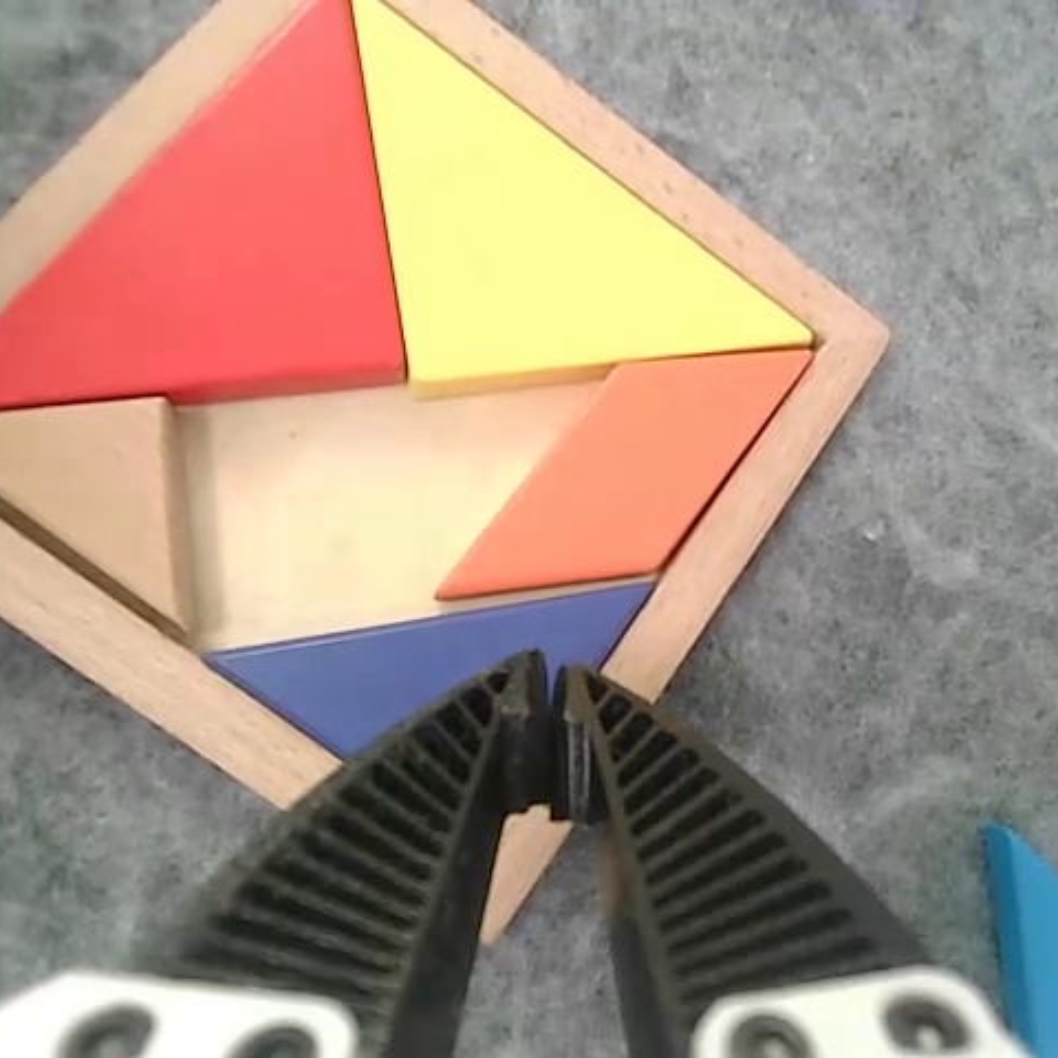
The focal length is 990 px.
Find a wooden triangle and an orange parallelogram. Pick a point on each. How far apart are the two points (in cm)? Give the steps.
Wooden triangle: pixel (89, 472), depth ≈ 14.3 cm
Orange parallelogram: pixel (629, 472), depth ≈ 16.1 cm
Offset in the image plane ≈ 7.8 cm
Depth offset = 16.1 - 14.3 = 1.8 cm
Straight-line distance = √(offset in the image plane² + depth offset²) = √(7.8² + 1.8²) = 8.0 cm
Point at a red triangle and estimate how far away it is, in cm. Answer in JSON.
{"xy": [212, 265], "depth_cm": 15.2}
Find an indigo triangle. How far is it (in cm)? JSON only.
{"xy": [419, 664], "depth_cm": 15.1}
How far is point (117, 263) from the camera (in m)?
0.149
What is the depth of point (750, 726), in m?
0.168
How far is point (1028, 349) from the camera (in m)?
0.193
